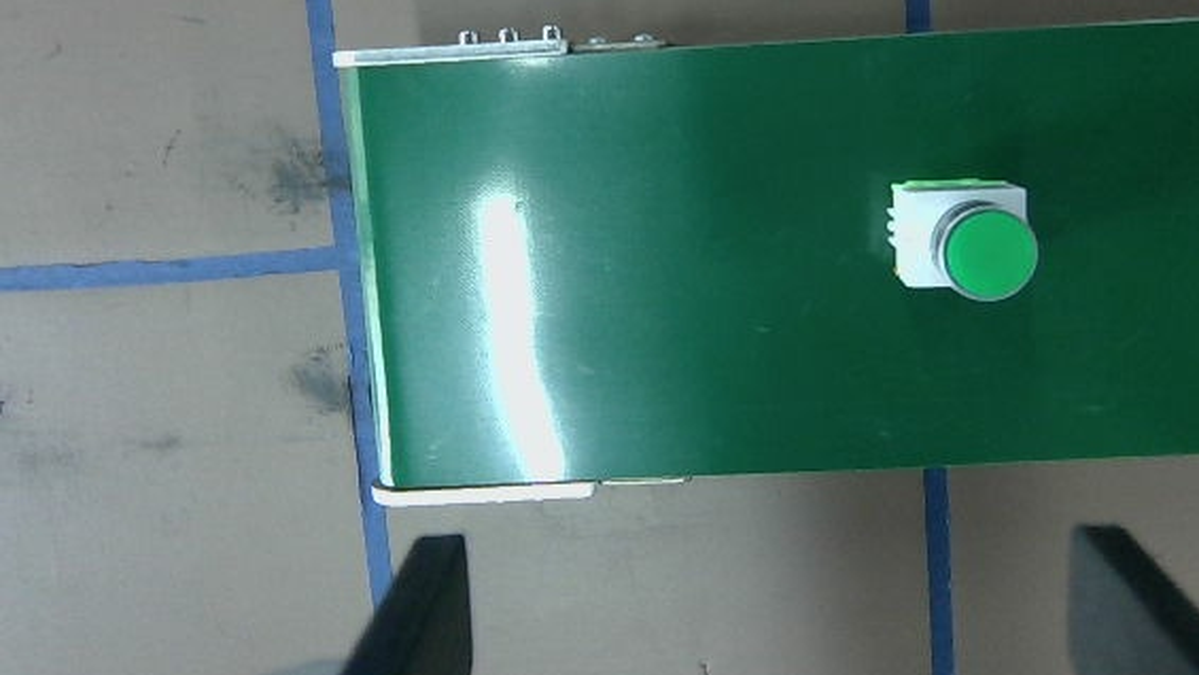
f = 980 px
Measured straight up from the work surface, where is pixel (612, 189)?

about 6.8cm

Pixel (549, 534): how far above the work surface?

about 0.0cm

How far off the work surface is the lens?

about 40.5cm

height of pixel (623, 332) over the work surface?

about 6.8cm

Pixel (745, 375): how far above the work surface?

about 6.9cm

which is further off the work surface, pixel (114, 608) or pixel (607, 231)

pixel (607, 231)

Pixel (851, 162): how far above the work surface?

about 6.7cm

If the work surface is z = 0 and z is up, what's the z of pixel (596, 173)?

about 6.8cm

